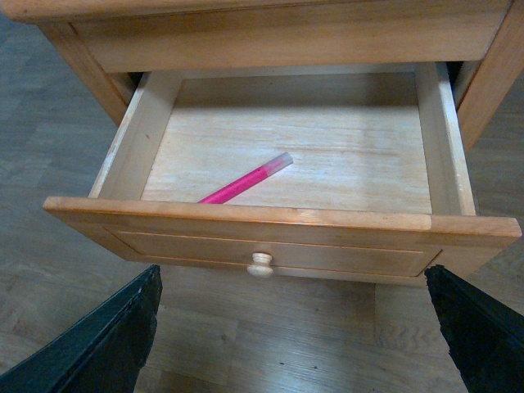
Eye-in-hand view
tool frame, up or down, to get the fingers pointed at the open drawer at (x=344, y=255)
down

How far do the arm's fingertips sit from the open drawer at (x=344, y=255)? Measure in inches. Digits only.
7.4

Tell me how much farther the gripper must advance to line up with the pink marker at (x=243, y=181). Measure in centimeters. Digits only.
26.1

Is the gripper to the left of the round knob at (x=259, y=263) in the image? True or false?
false

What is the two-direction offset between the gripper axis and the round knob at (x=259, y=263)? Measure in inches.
left by 0.4, then down by 5.0

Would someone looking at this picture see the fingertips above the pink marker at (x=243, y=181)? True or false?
false

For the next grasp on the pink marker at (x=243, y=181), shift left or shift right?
left

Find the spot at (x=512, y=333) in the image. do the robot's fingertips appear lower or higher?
higher

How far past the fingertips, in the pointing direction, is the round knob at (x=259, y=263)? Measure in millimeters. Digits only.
152

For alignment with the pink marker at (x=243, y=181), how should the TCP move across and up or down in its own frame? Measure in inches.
left by 1.2, then down by 3.9

